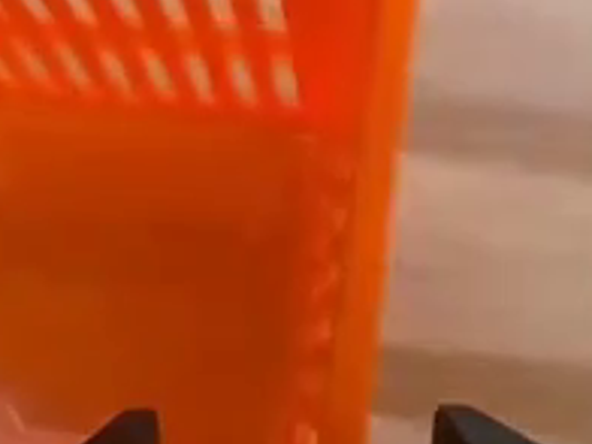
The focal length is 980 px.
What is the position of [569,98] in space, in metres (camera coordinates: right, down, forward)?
(0.045, -0.020, 0.167)

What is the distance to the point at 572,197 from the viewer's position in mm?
164

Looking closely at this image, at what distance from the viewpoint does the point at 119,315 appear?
0.166 metres

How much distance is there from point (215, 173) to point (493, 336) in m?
0.054

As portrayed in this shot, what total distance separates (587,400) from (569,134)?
44 mm

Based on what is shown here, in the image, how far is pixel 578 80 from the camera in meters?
0.168

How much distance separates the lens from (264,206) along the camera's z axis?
0.549 ft

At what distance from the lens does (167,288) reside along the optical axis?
0.166 m

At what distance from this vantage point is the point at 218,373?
6.40 inches

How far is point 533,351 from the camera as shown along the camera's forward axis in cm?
16.0

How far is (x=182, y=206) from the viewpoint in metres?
0.169

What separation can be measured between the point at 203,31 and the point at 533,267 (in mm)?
66

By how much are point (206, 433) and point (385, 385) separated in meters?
0.031

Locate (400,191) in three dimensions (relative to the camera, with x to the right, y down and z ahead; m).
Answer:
(0.017, -0.005, 0.167)

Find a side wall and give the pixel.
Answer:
[333,400]
